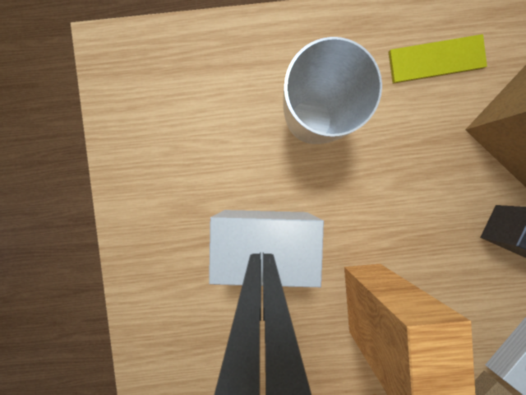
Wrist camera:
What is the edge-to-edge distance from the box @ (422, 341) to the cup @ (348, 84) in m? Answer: 0.12
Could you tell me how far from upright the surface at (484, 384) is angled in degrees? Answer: 0
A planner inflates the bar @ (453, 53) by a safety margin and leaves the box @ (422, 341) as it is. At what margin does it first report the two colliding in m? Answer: 0.18
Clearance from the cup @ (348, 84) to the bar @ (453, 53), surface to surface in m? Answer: 0.06
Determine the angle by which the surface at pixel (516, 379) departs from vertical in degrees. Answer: 90
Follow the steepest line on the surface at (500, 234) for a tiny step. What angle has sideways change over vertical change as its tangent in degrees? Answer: 0
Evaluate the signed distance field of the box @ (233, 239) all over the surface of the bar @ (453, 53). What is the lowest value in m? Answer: 0.15
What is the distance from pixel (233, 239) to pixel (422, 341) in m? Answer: 0.13
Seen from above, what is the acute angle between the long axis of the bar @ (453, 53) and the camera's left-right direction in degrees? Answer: 9
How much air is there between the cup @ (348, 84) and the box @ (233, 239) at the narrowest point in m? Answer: 0.06
